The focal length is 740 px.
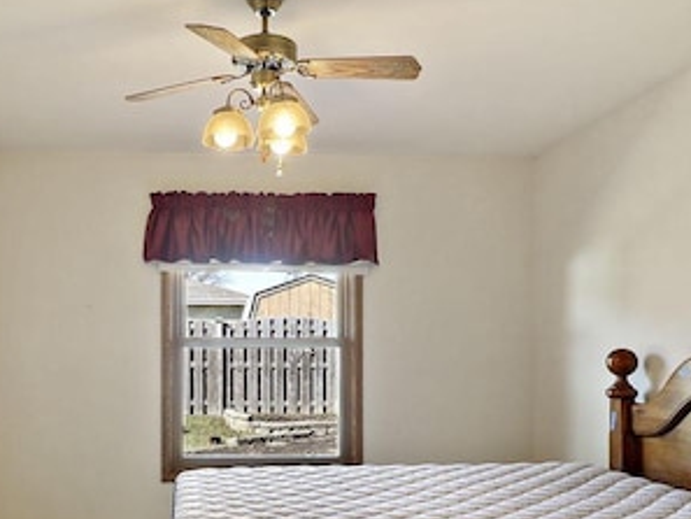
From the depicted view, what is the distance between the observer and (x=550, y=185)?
4.74 m

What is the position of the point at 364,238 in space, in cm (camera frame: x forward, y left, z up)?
(461, -9, 11)

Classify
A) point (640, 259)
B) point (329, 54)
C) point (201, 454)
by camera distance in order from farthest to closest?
1. point (201, 454)
2. point (640, 259)
3. point (329, 54)

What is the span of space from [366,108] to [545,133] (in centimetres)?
117

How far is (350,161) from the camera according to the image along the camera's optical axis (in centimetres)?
473

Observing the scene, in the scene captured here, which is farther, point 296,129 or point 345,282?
point 345,282

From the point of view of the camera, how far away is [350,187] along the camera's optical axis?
4705 millimetres

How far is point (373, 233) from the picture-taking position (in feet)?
15.2

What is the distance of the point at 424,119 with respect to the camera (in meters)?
4.10

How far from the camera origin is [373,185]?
4.74 meters

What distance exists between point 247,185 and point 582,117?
1873mm

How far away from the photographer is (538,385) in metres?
4.72

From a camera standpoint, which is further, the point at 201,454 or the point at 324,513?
the point at 201,454

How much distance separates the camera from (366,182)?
473 centimetres

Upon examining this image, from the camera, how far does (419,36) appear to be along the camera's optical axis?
3.05 meters

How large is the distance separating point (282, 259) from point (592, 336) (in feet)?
5.85

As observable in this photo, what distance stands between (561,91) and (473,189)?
116 cm

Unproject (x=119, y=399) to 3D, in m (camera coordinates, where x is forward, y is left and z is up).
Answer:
(4.29, 1.38, -0.85)

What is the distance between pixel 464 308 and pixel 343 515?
251cm

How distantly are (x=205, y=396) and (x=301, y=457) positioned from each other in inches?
28.7

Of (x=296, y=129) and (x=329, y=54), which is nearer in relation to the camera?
(x=296, y=129)

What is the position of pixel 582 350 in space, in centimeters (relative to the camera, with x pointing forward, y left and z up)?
(428, -129, -52)

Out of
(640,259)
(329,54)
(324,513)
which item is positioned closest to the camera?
(324,513)
